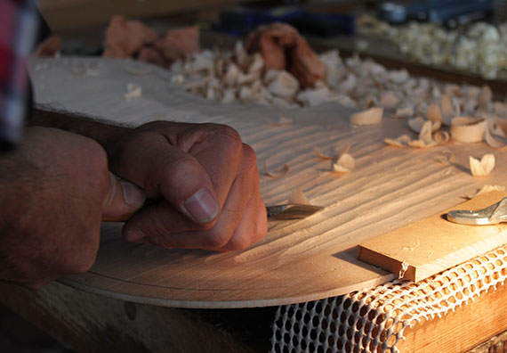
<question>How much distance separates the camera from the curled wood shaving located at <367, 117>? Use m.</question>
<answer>I'd say 0.728 m.</answer>
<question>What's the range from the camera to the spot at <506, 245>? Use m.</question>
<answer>Roughly 0.528 m from the viewpoint.</answer>
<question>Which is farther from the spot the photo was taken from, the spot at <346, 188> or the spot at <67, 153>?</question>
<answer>The spot at <346, 188>, I'd say.</answer>
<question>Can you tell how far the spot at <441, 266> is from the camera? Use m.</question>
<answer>0.491 m from the camera.</answer>
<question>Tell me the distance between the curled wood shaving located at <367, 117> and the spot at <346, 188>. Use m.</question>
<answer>Roughly 0.142 m in a straight line.</answer>
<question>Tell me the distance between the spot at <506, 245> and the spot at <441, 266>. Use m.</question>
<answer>I get 0.059 m.</answer>
